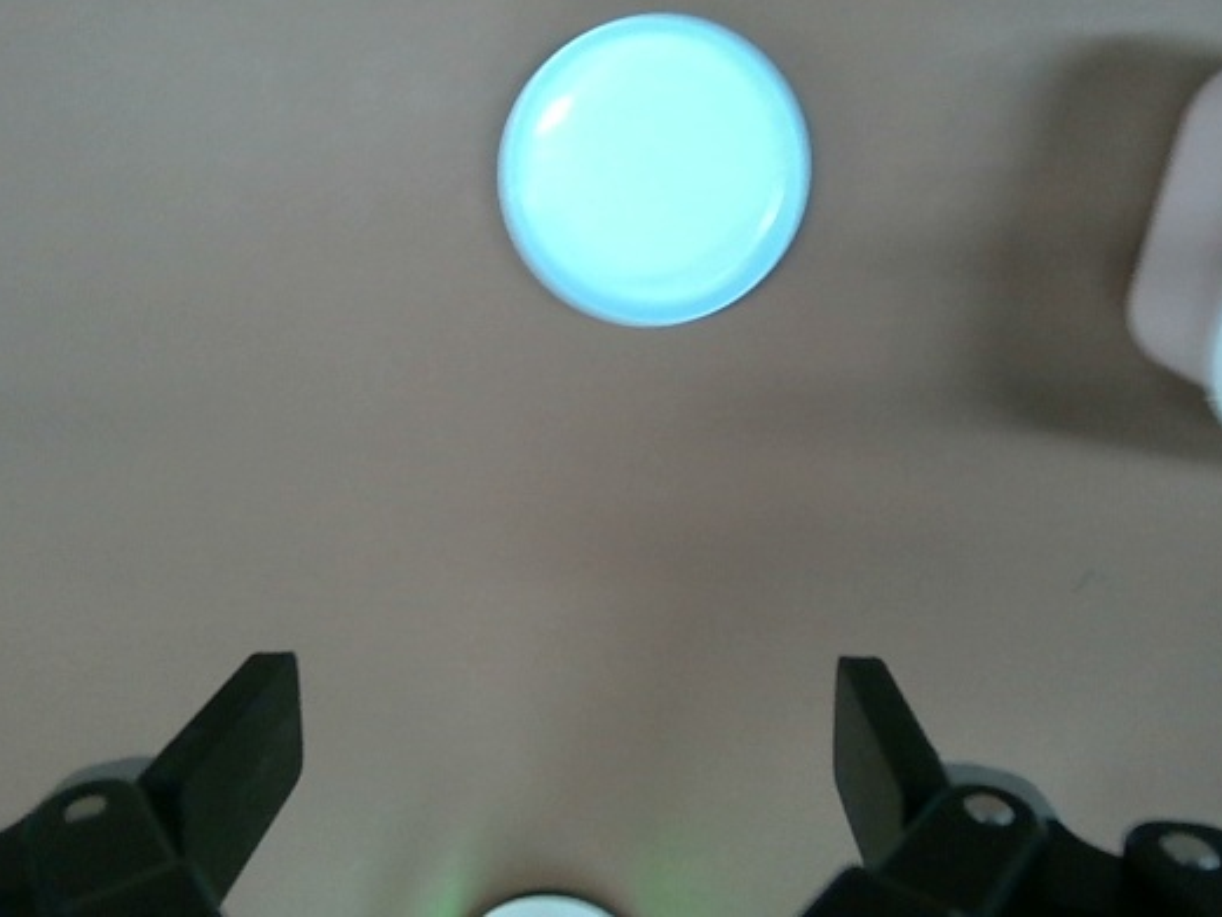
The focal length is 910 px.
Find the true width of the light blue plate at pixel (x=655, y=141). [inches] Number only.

7.4

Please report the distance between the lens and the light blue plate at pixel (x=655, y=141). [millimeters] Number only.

561

